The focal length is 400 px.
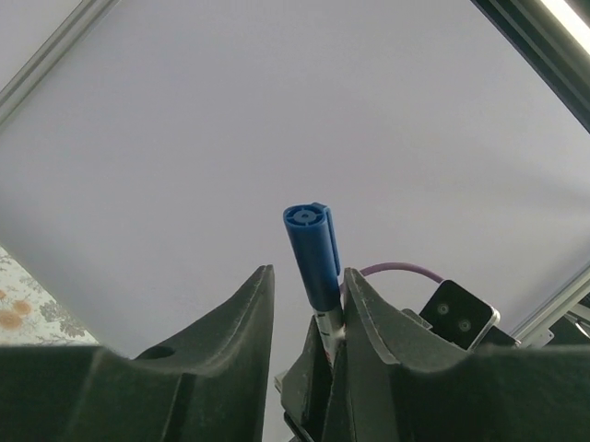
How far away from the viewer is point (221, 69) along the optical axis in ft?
2.53

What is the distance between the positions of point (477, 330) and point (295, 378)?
0.14 m

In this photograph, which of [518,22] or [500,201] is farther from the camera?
[518,22]

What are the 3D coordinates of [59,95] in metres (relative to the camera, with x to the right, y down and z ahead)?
(-0.462, -0.247, 0.801)

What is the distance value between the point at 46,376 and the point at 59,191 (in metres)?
0.91

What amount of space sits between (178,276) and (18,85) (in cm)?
47.8

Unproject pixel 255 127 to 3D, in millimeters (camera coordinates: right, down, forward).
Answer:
(-75, -181, 776)

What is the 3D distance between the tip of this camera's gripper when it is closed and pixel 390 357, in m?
0.08

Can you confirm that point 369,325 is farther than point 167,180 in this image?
No

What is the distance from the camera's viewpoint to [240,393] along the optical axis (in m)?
0.08

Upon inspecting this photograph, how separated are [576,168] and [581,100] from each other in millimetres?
2420

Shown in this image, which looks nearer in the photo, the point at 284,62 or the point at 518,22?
the point at 284,62

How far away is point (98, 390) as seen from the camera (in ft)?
0.11

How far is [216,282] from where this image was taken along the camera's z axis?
2.651ft

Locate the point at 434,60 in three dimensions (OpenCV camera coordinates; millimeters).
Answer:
(265, -304, 736)

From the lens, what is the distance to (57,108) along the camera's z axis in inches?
31.63

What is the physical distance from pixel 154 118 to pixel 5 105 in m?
0.29

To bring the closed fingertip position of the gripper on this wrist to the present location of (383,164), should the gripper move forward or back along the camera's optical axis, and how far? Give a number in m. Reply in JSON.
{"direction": "forward", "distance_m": 0.613}

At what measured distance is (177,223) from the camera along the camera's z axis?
804mm

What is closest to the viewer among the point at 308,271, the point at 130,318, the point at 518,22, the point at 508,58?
the point at 308,271

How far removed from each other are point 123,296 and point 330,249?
810 millimetres

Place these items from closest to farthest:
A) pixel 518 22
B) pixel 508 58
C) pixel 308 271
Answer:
pixel 308 271 → pixel 508 58 → pixel 518 22

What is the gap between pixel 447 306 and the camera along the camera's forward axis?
10.69 inches

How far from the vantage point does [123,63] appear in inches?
30.92

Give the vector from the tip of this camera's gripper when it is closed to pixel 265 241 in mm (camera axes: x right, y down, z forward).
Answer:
(-64, 21, 645)

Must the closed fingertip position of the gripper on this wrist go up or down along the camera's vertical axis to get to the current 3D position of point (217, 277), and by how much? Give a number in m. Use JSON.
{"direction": "down", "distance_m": 0.094}

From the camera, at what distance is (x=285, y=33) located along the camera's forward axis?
0.76 meters
